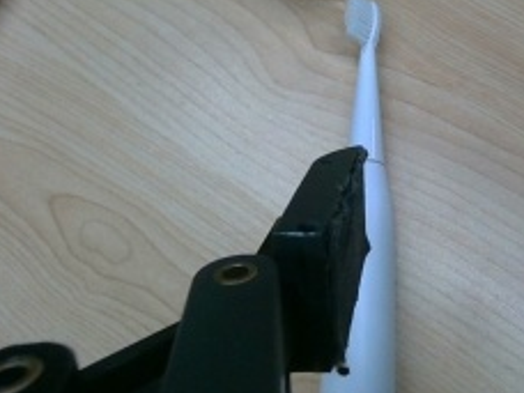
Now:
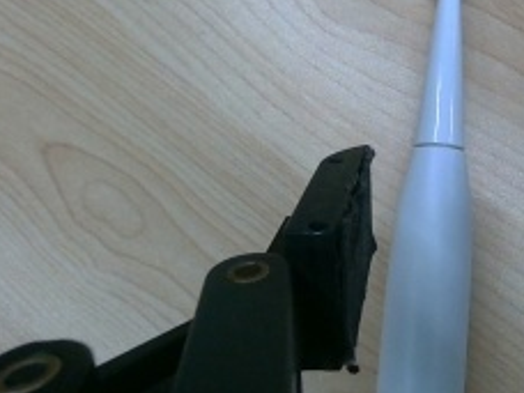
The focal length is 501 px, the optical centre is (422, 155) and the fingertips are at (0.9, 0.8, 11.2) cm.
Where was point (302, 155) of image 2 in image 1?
[261, 187]
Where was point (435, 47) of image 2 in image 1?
[358, 94]
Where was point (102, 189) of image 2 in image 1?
[96, 227]
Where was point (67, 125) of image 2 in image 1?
[71, 179]
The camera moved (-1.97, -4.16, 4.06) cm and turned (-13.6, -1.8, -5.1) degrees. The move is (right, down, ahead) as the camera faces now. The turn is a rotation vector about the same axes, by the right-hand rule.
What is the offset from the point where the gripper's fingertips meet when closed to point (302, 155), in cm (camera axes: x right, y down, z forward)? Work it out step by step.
Same point in image 1: (261, 187)
Lens distortion: small
Corrected for the turn = (261, 187) rotated by (13.6, 1.8, 5.1) degrees = (279, 54)
Parallax in y = 54 - 155 = -101 px
Pixels from centre = 54 - 155 = -101 px
Depth = (focal length · move down - pixels from centre · move ahead) / parallax = (501 · (-4.16) - (-101) · 4.06) / (-101) = (-2084.16 - (-410.06)) / (-101) = -1674.1 / (-101) = 16.6 cm
Right of the camera = (x - centre x) · depth / focal length = (302 - 422) · 16.6 / 501 = -4.0 cm
Down from the camera = (y - centre y) · depth / focal length = (155 - 155) · 16.6 / 501 = 0.0 cm
Offset = (right, down, depth) - fingertips = (-4.0, 0.0, 16.6) - (0.9, 0.8, 11.2) = (-4.9, -0.8, 5.4) cm
Would closing now pinch that exact spot? no
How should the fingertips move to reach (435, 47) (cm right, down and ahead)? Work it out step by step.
Same point in image 1: (358, 94)
Lens distortion: small
Corrected for the turn = (358, 94) rotated by (13.6, 1.8, 5.1) degrees = (382, -37)
Parallax in y = -37 - 47 = -84 px
Pixels from centre = -37 - 155 = -192 px
Depth = (focal length · move down - pixels from centre · move ahead) / parallax = (501 · (-4.16) - (-192) · 4.06) / (-84) = (-2084.16 - (-779.52)) / (-84) = -1304.64 / (-84) = 15.5 cm
Right of the camera = (x - centre x) · depth / focal length = (435 - 422) · 15.5 / 501 = 0.4 cm
Down from the camera = (y - centre y) · depth / focal length = (47 - 155) · 15.5 / 501 = -3.3 cm
Offset = (right, down, depth) - fingertips = (0.4, -3.3, 15.5) - (0.9, 0.8, 11.2) = (-0.5, -4.1, 4.3) cm
Would closing now pinch that exact spot? no
